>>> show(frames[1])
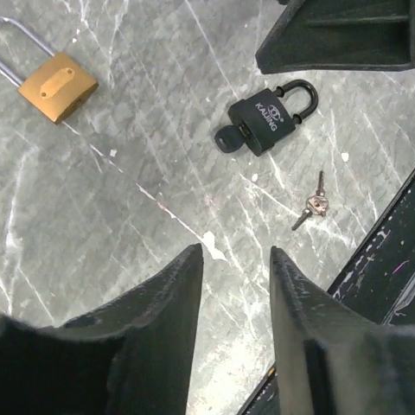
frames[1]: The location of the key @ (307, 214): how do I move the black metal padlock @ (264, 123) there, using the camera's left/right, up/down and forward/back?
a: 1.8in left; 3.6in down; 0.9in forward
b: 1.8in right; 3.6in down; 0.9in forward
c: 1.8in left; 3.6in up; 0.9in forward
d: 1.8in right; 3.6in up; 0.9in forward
b
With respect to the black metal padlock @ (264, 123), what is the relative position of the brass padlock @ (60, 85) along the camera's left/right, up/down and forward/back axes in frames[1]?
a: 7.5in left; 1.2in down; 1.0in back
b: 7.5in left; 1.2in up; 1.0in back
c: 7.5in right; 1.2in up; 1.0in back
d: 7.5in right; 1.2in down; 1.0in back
b
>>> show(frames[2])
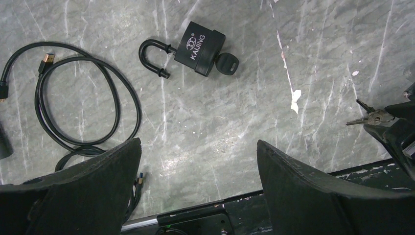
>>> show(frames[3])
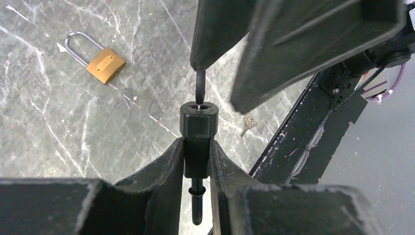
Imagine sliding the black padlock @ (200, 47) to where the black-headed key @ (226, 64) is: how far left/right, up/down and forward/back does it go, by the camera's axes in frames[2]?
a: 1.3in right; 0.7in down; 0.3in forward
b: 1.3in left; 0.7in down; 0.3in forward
a
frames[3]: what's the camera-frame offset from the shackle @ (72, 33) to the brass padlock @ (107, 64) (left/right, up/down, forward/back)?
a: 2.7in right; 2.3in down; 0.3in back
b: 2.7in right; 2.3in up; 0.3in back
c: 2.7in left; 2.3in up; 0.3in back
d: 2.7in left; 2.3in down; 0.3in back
a
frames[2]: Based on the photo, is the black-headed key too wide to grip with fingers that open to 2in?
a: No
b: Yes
a
